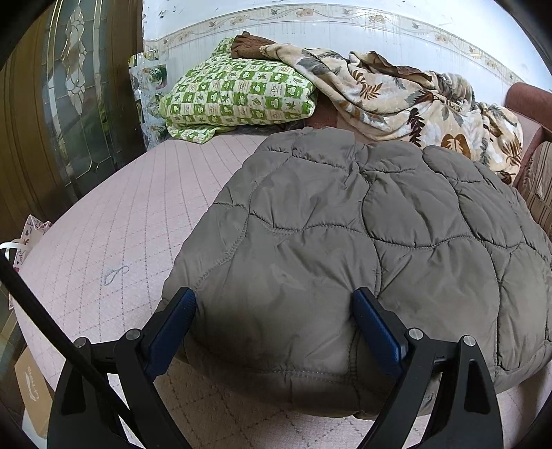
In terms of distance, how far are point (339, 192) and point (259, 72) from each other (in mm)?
507

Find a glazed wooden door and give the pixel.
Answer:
[76,104]

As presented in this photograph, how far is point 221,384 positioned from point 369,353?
0.080 m

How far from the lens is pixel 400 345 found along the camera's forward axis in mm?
59

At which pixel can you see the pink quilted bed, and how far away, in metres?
[121,214], 0.306 metres

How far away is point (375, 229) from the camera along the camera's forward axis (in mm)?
129

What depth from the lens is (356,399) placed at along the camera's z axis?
0.071 metres

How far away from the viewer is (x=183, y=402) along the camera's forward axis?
0.356 ft

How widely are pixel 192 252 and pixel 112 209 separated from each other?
32.8cm

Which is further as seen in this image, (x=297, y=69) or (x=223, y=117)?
(x=223, y=117)

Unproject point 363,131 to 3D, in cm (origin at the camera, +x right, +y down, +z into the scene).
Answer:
(24.2, -27.1, 50.2)

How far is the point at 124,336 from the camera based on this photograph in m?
0.062

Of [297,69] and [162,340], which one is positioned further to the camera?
[297,69]

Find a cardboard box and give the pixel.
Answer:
[31, 383]

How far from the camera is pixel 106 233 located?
263mm

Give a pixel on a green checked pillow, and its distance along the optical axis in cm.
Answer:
(238,93), 48.4 cm

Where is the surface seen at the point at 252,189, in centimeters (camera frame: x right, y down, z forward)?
(-1.9, -3.5, 18.0)

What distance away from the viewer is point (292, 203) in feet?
0.522

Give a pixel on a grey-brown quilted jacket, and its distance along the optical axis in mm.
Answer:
(345,225), 137 mm

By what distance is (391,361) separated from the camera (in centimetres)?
5.9

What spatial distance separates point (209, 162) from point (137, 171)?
21.4cm

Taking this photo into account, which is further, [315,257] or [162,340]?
[315,257]
